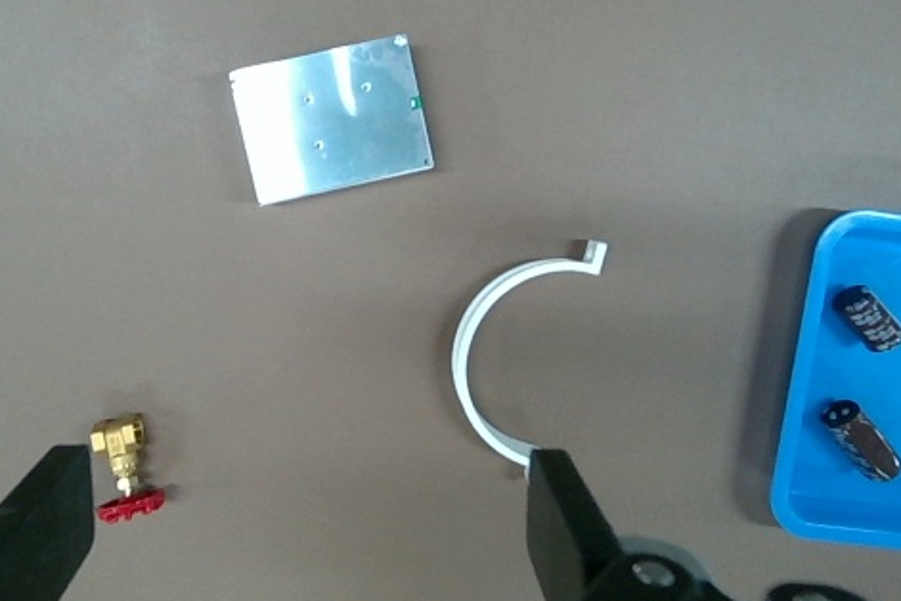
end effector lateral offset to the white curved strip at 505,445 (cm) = 12.6 to the right
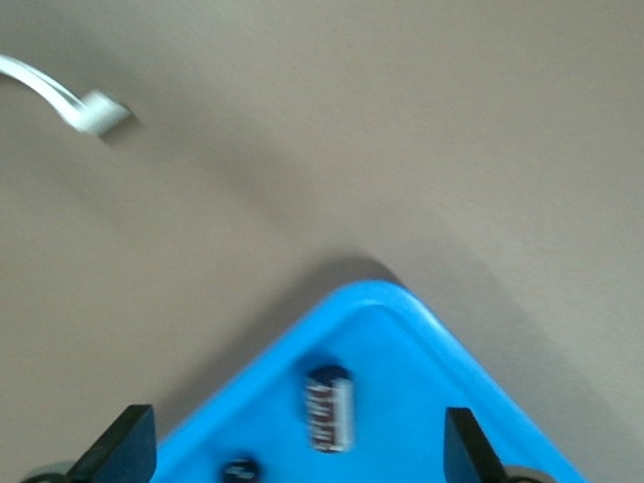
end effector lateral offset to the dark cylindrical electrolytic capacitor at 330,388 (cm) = 1.0 to the right
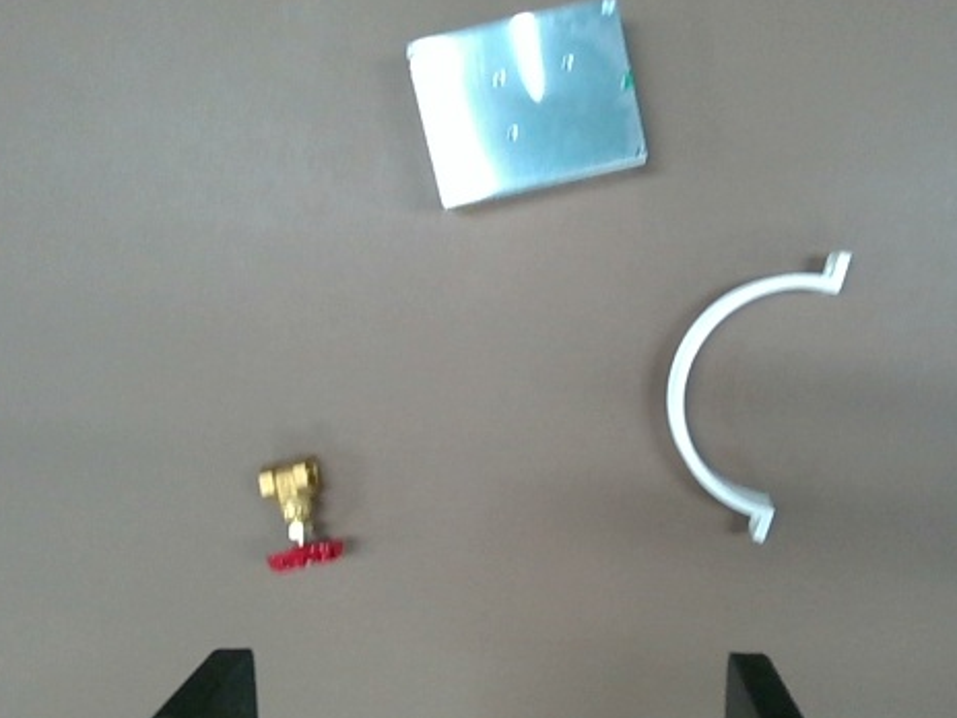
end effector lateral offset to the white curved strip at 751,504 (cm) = 15.3 to the right
